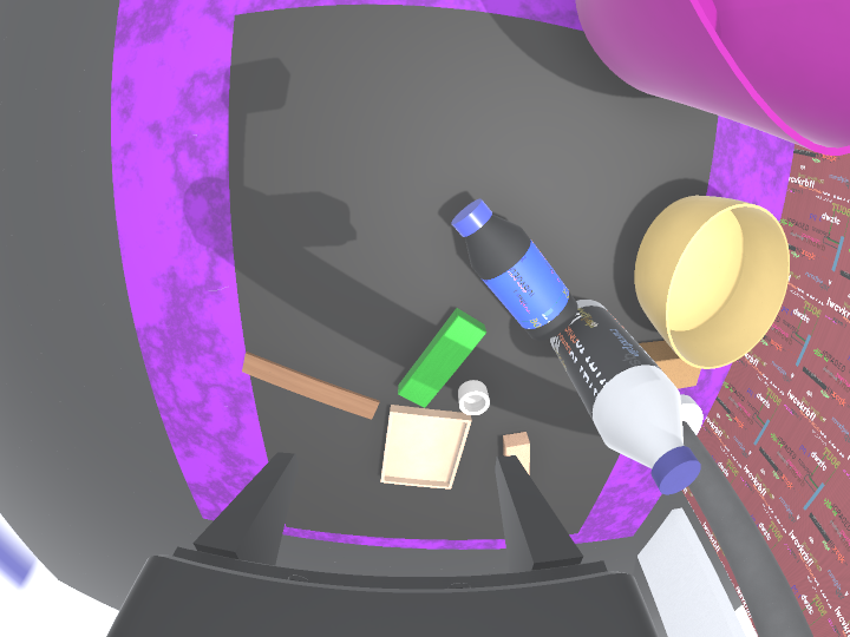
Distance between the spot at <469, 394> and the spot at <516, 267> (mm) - 144 mm
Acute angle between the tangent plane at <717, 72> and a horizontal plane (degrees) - 81 degrees
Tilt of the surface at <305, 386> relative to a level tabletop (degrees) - 0 degrees
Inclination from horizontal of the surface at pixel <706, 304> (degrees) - 0 degrees
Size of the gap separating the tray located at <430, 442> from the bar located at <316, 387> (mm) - 12 mm
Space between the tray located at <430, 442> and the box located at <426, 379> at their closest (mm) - 14 mm
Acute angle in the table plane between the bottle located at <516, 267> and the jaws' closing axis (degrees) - 49 degrees
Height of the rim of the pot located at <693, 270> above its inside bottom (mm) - 63 mm
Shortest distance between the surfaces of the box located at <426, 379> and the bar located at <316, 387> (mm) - 29 mm
